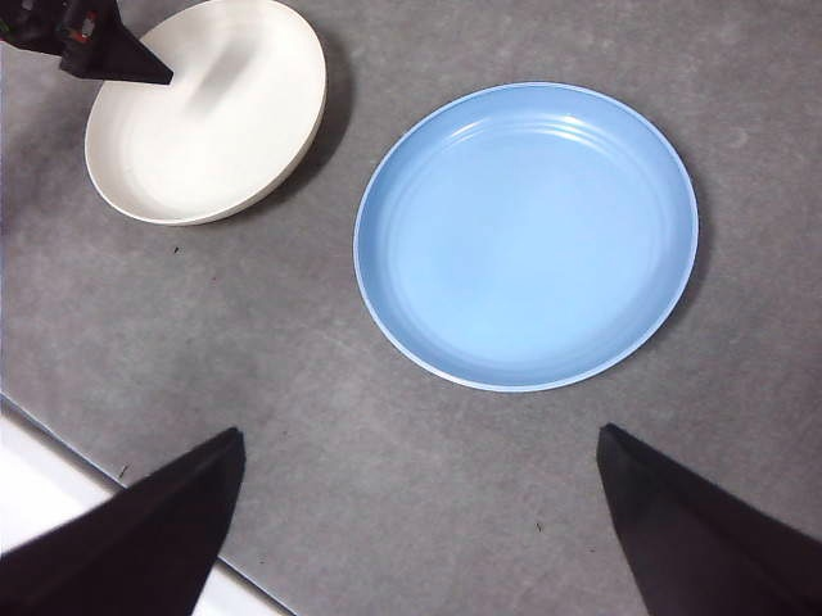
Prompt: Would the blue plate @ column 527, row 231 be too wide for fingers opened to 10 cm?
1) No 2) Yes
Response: 2) Yes

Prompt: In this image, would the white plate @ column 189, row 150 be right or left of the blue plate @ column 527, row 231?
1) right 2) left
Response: 2) left

